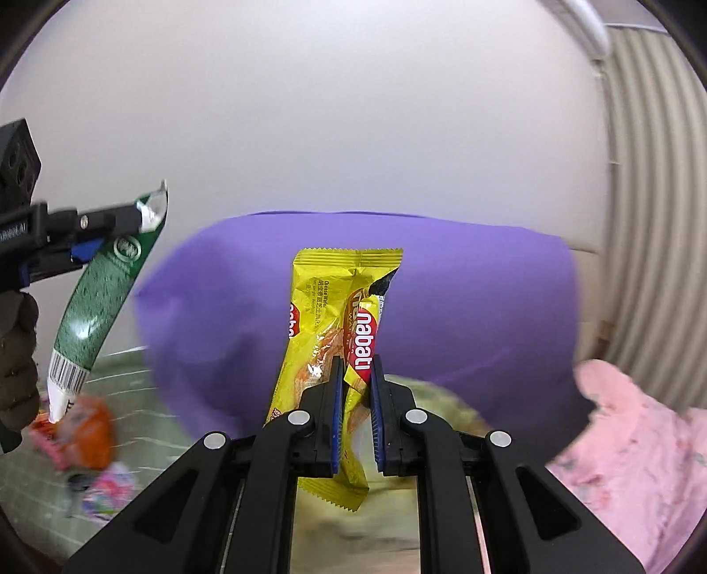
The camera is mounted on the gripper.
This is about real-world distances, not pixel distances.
point (486, 238) → point (349, 336) length: 19 inches
nearest pick (point (358, 274), point (486, 238)): point (358, 274)
viewer distance to point (579, 213): 29 inches
depth at point (402, 401): 3 inches
point (573, 193) z distance from camera: 27 inches
point (349, 336) distance from viewpoint: 5 inches
point (320, 412) range from camera: 3 inches
